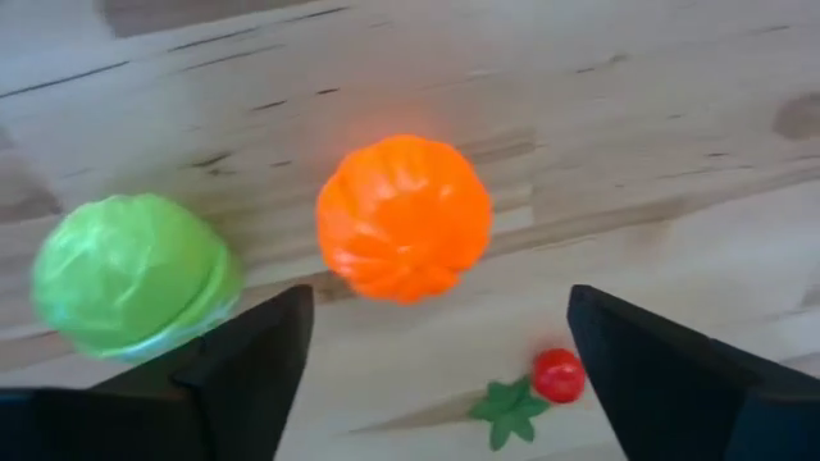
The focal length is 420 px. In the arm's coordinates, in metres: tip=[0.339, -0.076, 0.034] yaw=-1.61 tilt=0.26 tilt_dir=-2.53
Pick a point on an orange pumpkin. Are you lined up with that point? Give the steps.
Orange pumpkin: pixel (404, 218)
Going straight down, the gripper lands at: (442, 281)
Error right in the image ≈ -0.011 m
Error up in the image ≈ 0.021 m
Image right, in the arm's axes = (cos(yaw), sin(yaw)) = (cos(-1.61), sin(-1.61)) = (-0.039, -0.999)
Image up, in the arm's axes = (-sin(yaw), cos(yaw)) = (0.999, -0.039)
Move = error right × image right + error up × image up = -0.011 × (-0.039, -0.999) + 0.021 × (0.999, -0.039) = (0.021, 0.010) m
New position = tip + move = (0.339, -0.076) + (0.021, 0.010) = (0.360, -0.066) m
Distance to move = √(0.021² + 0.010²) = 0.023 m
Lined up (within 0.02 m)? 0.023 ≥ 0.02, so no
